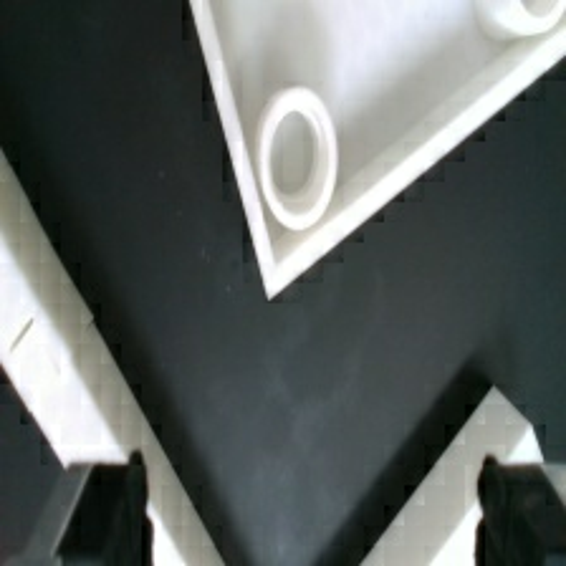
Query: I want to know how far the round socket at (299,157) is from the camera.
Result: 18.4 cm.
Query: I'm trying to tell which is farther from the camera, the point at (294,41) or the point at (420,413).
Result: The point at (420,413).
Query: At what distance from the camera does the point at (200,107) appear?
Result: 17.9 cm.
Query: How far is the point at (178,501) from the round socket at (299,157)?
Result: 10.8 cm.
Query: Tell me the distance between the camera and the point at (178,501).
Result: 19.1 cm.
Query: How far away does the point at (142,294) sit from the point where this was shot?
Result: 18.6 cm.
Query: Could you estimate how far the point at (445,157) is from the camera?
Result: 19.9 cm.
